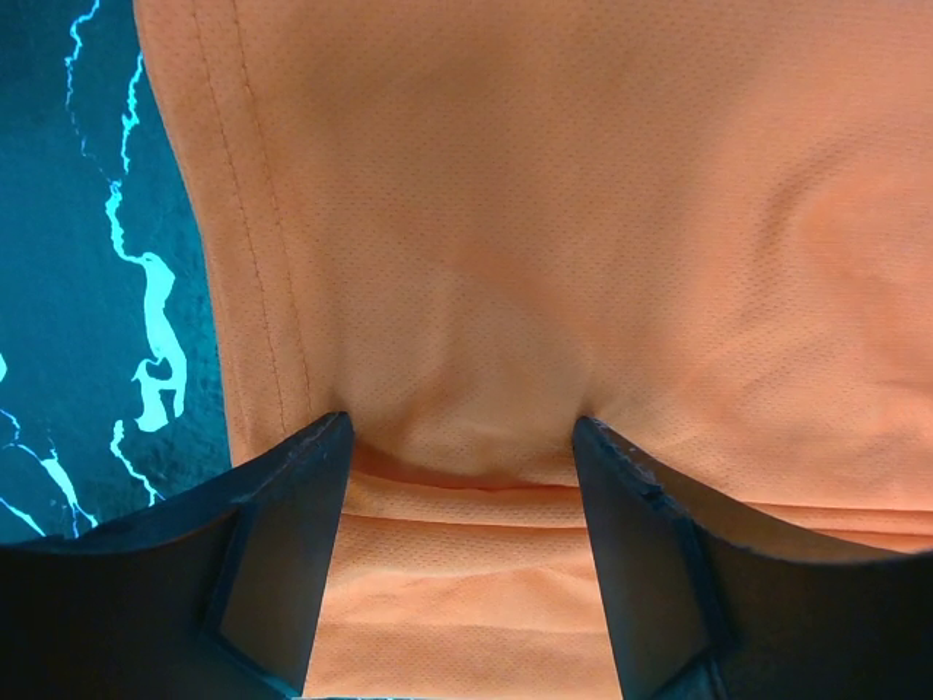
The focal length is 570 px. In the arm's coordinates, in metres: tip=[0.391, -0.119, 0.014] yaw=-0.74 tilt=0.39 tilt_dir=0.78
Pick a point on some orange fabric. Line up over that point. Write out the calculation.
Orange fabric: at (493, 222)
Going straight down, the gripper lands at: (461, 426)
Gap right in the image ~ 0.007 m
Gap up in the image ~ 0.054 m
Image right, in the arm's axes = (cos(yaw), sin(yaw)) = (cos(-0.74), sin(-0.74)) = (0.738, -0.674)
Image up, in the arm's axes = (-sin(yaw), cos(yaw)) = (0.674, 0.738)
Move = gap right * image right + gap up * image up = 0.007 * (0.738, -0.674) + 0.054 * (0.674, 0.738) = (0.042, 0.035) m
New position = tip + move = (0.391, -0.119) + (0.042, 0.035) = (0.433, -0.084) m
Length of the move = sqrt(0.042**2 + 0.035**2) = 0.055 m
Lined up before moving (within 0.02 m)? 0.055 >= 0.02, so no
